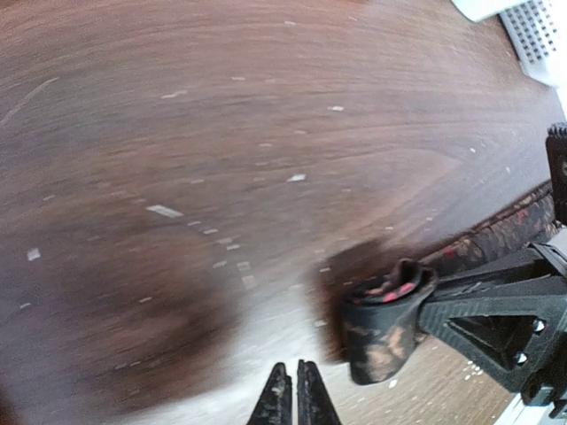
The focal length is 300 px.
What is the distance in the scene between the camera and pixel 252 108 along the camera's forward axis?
131mm

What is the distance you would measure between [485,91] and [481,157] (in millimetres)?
80

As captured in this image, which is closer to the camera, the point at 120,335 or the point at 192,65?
the point at 120,335

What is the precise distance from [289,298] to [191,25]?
0.14m

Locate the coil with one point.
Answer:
[383,326]

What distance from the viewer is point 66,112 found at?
0.316 ft

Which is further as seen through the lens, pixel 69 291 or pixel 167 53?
pixel 167 53

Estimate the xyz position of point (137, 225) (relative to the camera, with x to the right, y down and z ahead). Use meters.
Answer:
(-0.061, 0.002, 0.108)

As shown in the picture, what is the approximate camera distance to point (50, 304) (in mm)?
90

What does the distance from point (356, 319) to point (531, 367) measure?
3.98 inches

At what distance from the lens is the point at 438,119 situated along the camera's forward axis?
0.19m

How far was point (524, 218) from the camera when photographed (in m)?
0.22

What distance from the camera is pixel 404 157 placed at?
0.17 meters

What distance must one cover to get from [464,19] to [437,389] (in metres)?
0.36

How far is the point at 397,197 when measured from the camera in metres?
0.16

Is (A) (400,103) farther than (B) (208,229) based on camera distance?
Yes

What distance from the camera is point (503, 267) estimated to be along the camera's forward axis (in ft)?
0.45

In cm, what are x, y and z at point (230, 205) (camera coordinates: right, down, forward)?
(-2.6, -0.6, 12.4)
